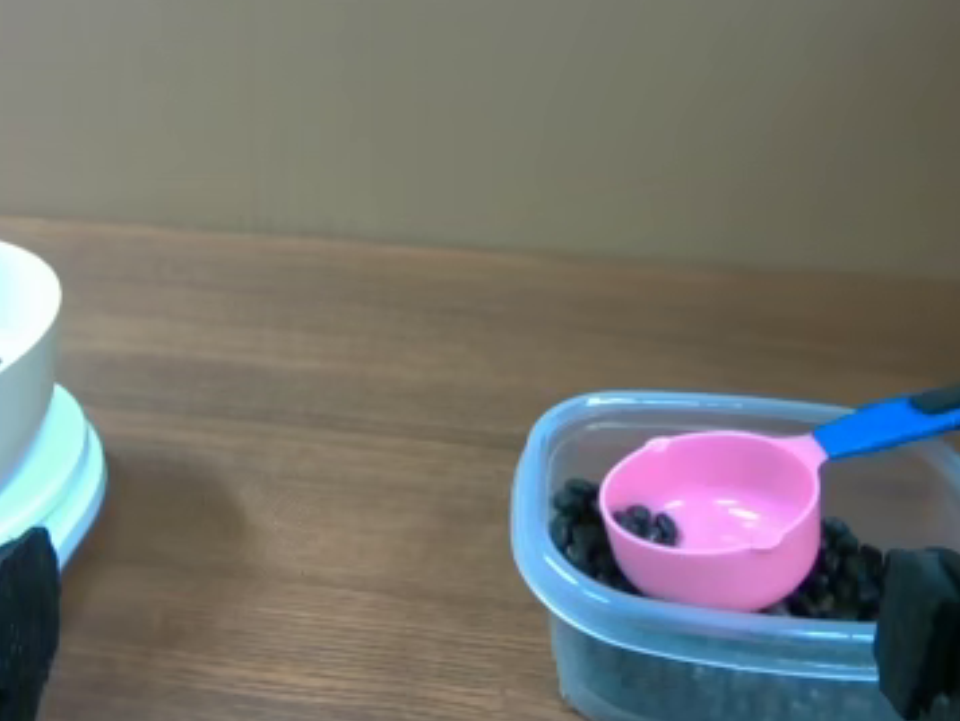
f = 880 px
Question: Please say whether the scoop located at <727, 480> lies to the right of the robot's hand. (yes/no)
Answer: yes

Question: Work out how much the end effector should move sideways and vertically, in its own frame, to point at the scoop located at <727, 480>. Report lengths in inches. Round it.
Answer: 4 in to the right and 5 in down

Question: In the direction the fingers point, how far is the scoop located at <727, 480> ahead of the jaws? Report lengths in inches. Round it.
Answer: 7 in

